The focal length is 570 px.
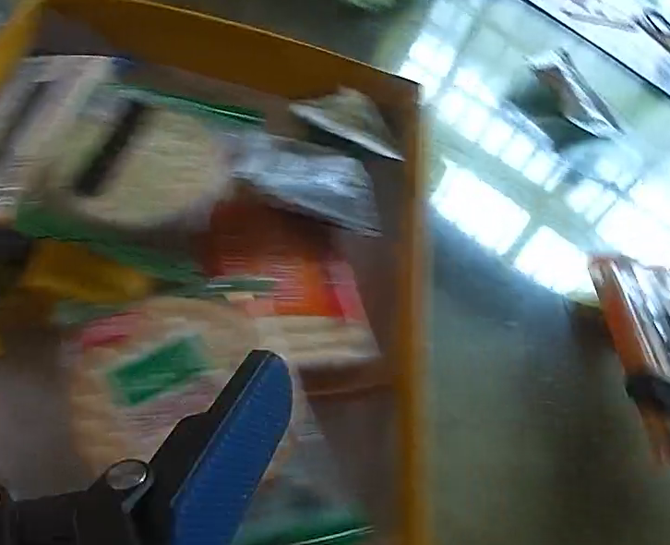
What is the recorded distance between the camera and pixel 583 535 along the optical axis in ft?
0.83

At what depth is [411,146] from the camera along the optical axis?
272 millimetres

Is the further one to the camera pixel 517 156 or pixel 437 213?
pixel 517 156

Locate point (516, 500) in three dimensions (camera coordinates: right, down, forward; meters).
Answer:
(0.084, 0.116, 0.260)

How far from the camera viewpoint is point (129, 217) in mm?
202

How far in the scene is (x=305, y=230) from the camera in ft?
0.79

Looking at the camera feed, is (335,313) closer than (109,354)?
No

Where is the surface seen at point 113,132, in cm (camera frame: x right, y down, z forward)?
(-9.7, -5.5, 22.7)

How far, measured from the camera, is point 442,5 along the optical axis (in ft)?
1.44

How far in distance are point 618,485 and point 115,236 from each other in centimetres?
27.7

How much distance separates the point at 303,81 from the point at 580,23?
35.9 cm

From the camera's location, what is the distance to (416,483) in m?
0.18

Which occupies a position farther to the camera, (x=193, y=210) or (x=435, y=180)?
(x=435, y=180)

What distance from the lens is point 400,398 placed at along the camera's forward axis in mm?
212

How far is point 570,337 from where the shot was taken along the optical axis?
1.044 ft

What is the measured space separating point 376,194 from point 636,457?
0.21 metres

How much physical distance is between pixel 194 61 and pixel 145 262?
143mm

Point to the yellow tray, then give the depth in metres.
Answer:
(418, 278), 0.227 metres
